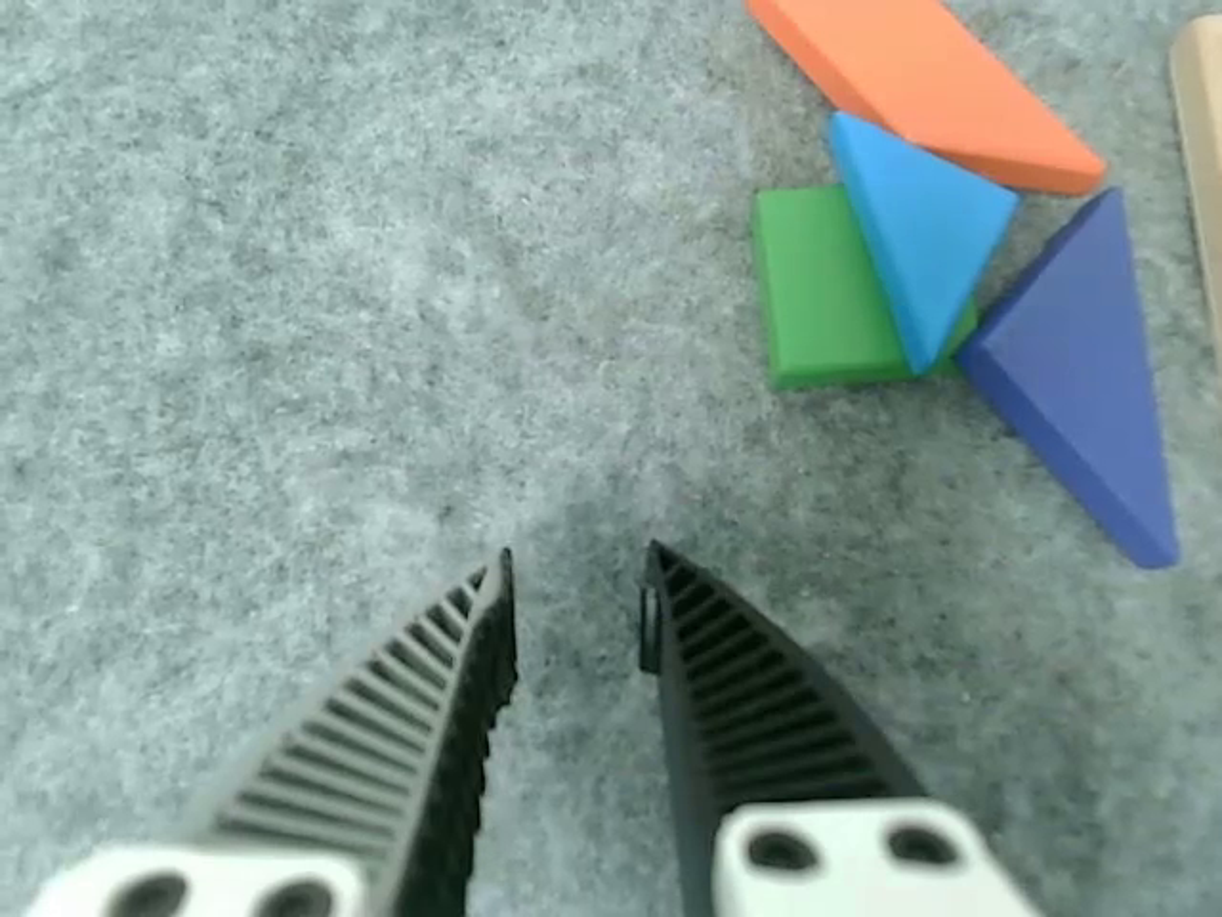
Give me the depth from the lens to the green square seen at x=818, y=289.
approx. 0.143 m
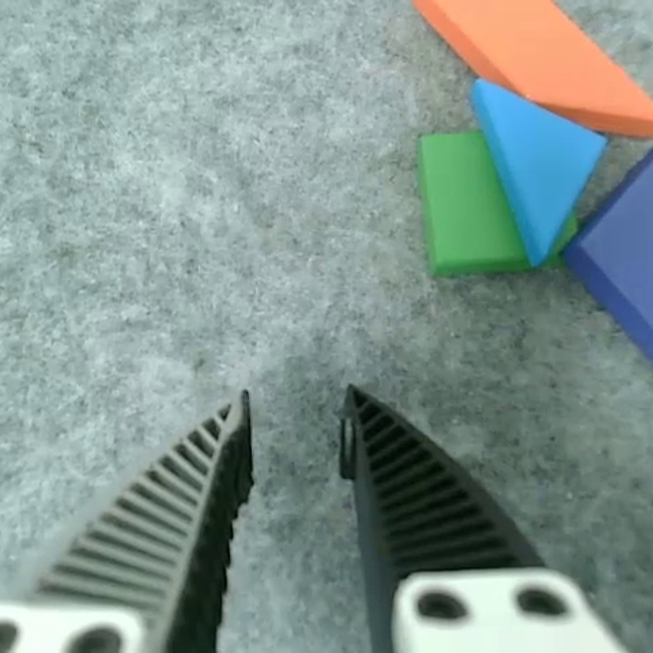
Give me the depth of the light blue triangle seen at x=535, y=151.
approx. 0.137 m
